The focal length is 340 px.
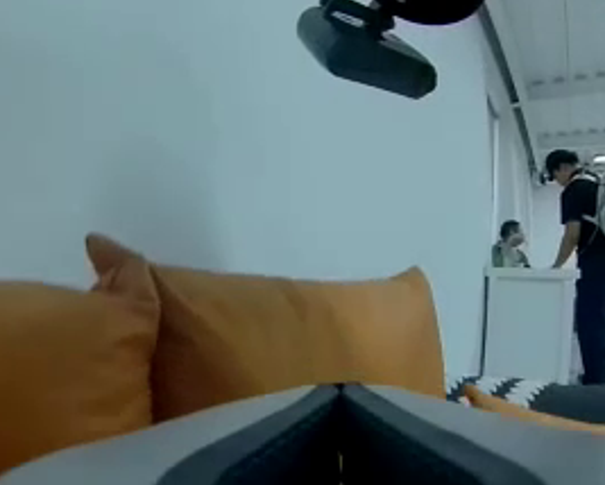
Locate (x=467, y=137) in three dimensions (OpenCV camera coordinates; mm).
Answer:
(774, -492, 1443)

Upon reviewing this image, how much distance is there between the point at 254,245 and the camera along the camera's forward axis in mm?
496

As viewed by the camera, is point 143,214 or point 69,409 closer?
point 69,409

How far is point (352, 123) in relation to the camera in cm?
70.3

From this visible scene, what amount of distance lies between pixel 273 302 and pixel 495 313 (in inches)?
70.12

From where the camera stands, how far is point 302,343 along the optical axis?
0.945 feet

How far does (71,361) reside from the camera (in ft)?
0.486

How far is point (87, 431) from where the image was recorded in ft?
0.462

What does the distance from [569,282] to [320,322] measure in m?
1.732

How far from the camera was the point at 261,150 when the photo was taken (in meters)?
0.502

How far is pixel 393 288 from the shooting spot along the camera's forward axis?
0.477 metres

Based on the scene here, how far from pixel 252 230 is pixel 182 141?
15.8 cm

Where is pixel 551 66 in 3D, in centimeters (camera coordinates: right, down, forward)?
(232.1, -163.4, 246.5)

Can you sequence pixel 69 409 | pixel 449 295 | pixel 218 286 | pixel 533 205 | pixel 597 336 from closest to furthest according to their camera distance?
1. pixel 69 409
2. pixel 218 286
3. pixel 449 295
4. pixel 597 336
5. pixel 533 205

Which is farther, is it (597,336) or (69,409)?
(597,336)

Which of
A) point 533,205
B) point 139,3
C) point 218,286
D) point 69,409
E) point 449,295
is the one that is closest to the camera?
point 69,409

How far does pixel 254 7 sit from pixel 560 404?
2.740 ft

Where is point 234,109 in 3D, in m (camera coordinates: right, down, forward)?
(-0.099, -0.186, 0.460)

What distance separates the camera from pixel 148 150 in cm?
37.6

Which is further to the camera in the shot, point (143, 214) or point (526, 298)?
point (526, 298)

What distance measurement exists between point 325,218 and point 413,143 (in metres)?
0.502

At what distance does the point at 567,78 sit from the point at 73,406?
3998mm

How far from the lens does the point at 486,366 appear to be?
1721mm
